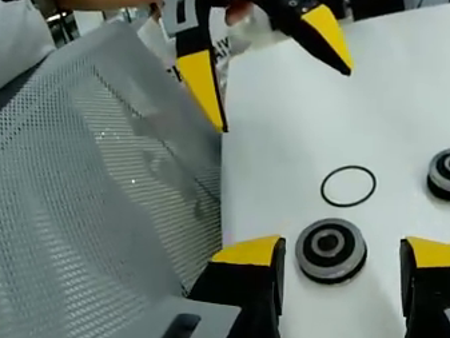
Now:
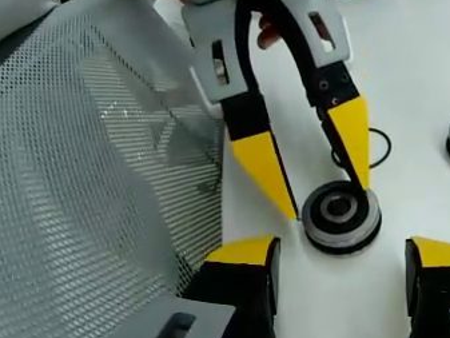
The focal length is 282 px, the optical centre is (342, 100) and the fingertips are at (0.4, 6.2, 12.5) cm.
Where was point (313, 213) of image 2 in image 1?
[305, 249]
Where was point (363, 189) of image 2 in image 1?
[349, 225]
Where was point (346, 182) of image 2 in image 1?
[334, 219]
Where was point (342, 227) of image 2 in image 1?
[332, 261]
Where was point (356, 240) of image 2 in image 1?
[345, 271]
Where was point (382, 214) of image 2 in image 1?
[367, 246]
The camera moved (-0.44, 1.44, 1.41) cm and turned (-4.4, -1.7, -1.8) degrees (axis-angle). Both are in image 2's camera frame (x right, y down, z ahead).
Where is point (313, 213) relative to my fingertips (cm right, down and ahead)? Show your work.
Same point in image 1: (305, 249)
Lens distortion: too large to triangulate
Estimated depth ≈ 14.2 cm
Right of the camera ≈ -1.6 cm
Down from the camera ≈ 6.0 cm
Offset = (right, down, depth) − fingertips = (-1.6, 6.0, 14.2) − (0.4, 6.2, 12.5) = (-2.0, -0.2, 1.7) cm
Between the fingers? no
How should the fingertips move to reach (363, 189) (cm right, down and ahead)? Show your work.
Same point in image 1: (349, 225)
Lens distortion: too large to triangulate
Estimated depth ≈ 14.3 cm
Right of the camera ≈ 1.1 cm
Down from the camera ≈ 4.7 cm
Offset = (right, down, depth) − fingertips = (1.1, 4.7, 14.3) − (0.4, 6.2, 12.5) = (0.7, -1.5, 1.8) cm
Between the fingers? no
